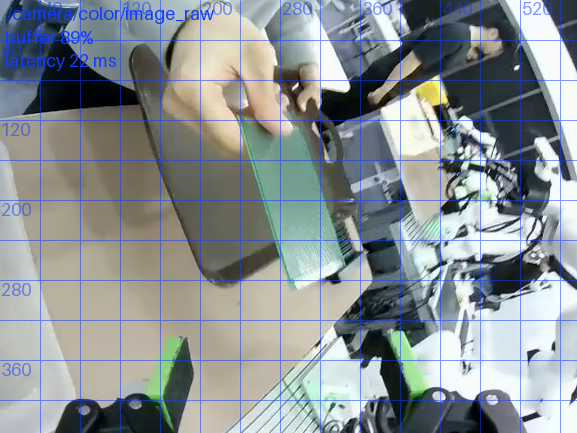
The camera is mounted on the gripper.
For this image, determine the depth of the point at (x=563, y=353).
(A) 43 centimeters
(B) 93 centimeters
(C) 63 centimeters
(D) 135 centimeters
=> C
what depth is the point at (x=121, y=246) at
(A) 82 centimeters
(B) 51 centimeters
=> B
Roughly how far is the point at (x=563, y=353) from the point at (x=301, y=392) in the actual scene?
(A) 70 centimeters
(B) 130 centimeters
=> A
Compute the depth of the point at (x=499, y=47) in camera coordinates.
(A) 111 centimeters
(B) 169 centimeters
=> B
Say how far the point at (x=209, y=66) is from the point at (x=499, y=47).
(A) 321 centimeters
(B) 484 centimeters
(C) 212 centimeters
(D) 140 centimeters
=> C
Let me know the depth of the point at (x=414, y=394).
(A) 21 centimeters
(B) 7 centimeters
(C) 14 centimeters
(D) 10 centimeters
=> D
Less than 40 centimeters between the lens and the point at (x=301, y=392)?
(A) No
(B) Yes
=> A
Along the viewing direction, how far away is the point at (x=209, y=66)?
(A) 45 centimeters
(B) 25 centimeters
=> B
